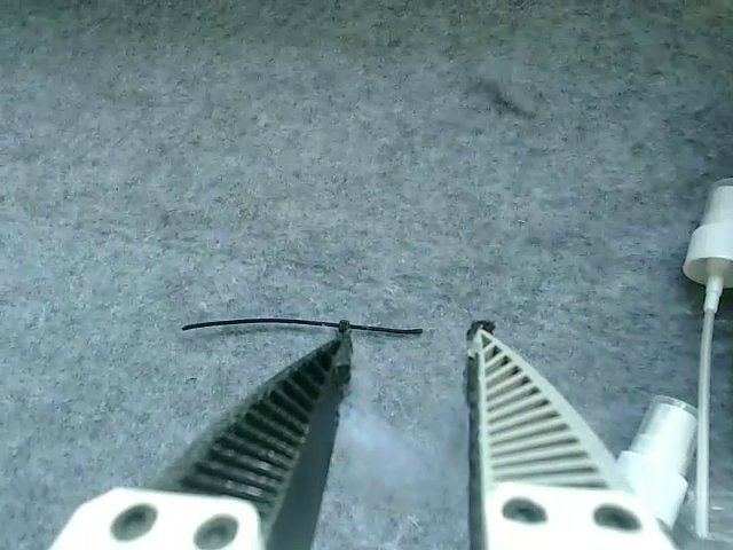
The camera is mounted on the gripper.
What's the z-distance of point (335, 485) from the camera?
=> I'd say 20.8 cm.
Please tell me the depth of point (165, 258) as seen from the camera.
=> The depth is 26.2 cm.
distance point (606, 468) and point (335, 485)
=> About 14.7 cm, straight-line.
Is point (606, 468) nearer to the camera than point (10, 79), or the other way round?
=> That would be point (606, 468).
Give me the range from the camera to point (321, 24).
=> Its depth is about 30.2 cm.
